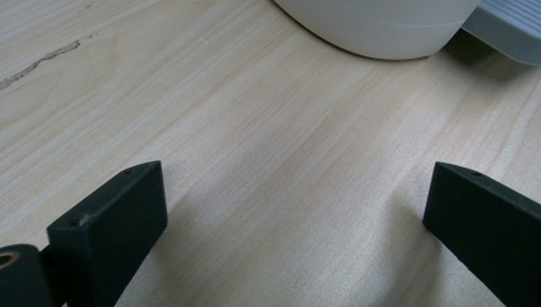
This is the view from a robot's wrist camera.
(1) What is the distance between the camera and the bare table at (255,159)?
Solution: 11.0 cm
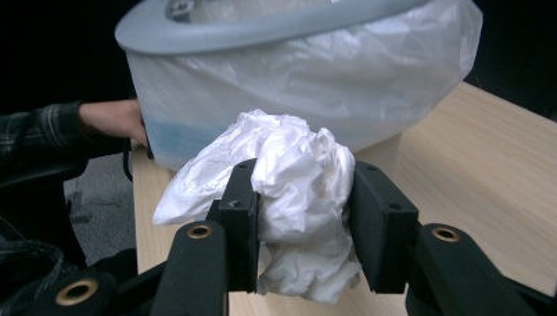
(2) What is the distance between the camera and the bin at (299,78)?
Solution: 14.7 cm
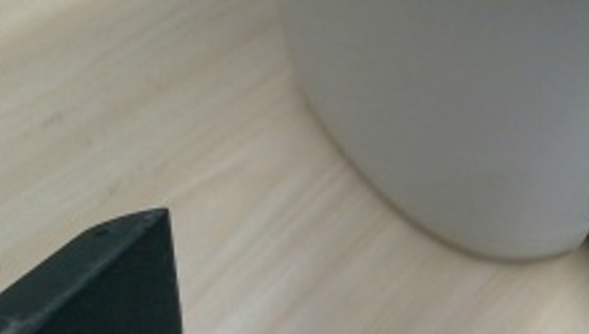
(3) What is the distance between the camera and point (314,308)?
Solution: 19.9 cm
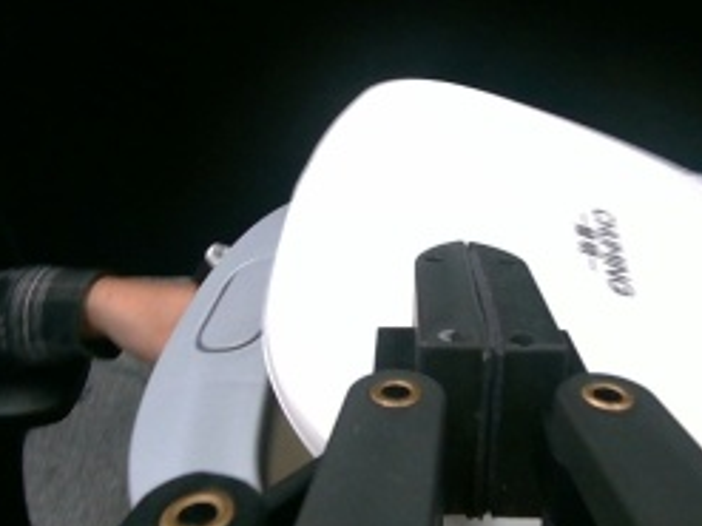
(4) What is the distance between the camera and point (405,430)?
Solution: 6.6 cm
